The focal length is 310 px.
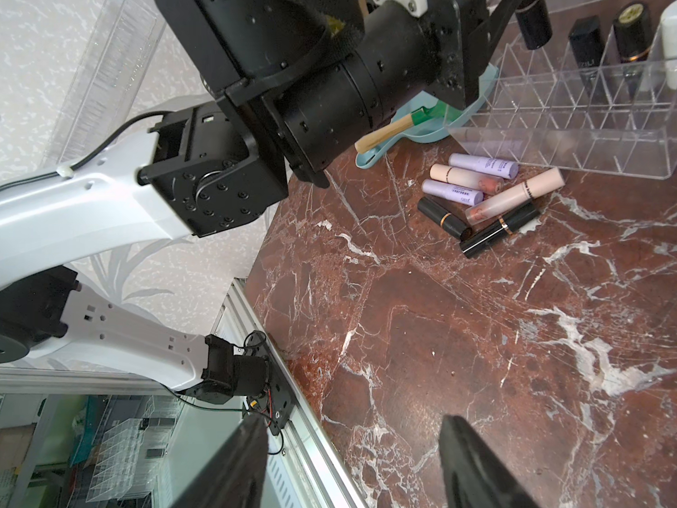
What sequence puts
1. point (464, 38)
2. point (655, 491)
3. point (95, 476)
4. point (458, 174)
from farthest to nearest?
1. point (95, 476)
2. point (458, 174)
3. point (655, 491)
4. point (464, 38)

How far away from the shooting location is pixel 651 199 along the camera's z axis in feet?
0.762

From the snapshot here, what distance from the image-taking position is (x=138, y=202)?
0.205m

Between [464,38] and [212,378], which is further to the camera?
[212,378]

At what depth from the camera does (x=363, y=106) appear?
0.631 feet

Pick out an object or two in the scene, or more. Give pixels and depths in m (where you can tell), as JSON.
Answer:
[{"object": "worktop", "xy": [539, 356], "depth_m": 0.262}, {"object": "organizer", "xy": [587, 133]}]

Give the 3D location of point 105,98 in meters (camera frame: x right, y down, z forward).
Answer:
(-0.428, -0.267, 0.583)

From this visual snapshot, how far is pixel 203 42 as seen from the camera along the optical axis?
0.505ft

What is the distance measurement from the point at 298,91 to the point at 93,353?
1.123 feet

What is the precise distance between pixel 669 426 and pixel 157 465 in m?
1.036

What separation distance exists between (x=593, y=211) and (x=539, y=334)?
111 mm

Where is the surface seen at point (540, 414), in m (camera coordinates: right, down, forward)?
(0.170, 0.125, 0.251)

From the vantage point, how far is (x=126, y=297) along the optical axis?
723 mm

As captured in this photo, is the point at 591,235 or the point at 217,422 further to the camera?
the point at 217,422

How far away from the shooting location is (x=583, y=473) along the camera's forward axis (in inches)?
8.76

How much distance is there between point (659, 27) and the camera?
20.3cm

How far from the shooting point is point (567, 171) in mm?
283

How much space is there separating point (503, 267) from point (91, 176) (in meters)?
0.348
